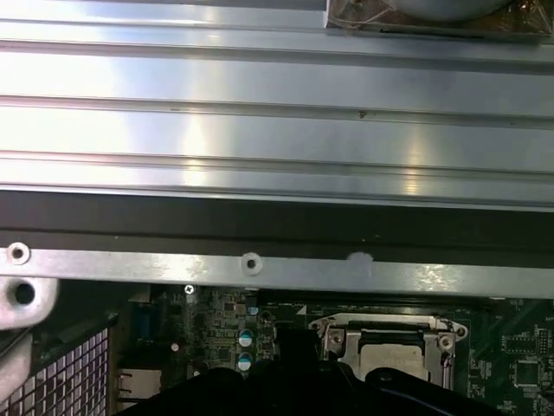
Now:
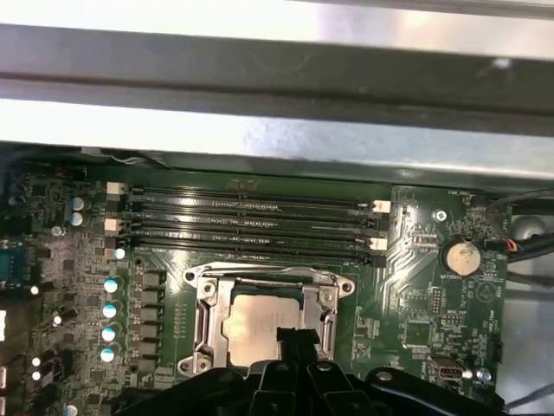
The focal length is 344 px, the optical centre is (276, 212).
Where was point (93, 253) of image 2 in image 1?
[223, 308]
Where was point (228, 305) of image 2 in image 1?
[355, 354]
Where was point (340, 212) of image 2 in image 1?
hidden
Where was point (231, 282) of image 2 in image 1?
[358, 334]
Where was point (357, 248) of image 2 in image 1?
hidden
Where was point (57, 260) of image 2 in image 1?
[188, 316]
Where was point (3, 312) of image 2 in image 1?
[158, 372]
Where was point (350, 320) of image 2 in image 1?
[465, 362]
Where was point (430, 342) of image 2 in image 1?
[540, 381]
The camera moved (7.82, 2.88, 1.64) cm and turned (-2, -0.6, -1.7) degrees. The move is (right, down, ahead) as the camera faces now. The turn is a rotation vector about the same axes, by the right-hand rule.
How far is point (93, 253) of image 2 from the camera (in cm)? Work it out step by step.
Match in image 1: (223, 308)
Lens distortion: small
With the camera's turn undone = (223, 308) rotated by (2, 0.6, 1.7) degrees = (225, 293)
Shift in x = 225 - 93 = 132 px
Pixels from centre = 225 - 276 = -51 px
Depth = (focal length * move right - pixels from centre * move ahead) / shift = (344 * 7.82 - (-51) * 1.64) / 132 = (2690.08 - (-83.64)) / 132 = 2773.72 / 132 = 21.0 cm
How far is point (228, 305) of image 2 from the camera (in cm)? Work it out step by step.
Match in image 1: (355, 354)
Lens distortion: small
With the camera's turn undone = (355, 354) rotated by (2, 0.6, 1.7) degrees = (354, 343)
Shift in x = 354 - 228 = 126 px
Pixels from centre = 354 - 276 = 78 px
Depth = (focal length * move right - pixels from centre * move ahead) / shift = (344 * 7.82 - 78 * 1.64) / 126 = (2690.08 - 127.92) / 126 = 2562.16 / 126 = 20.3 cm
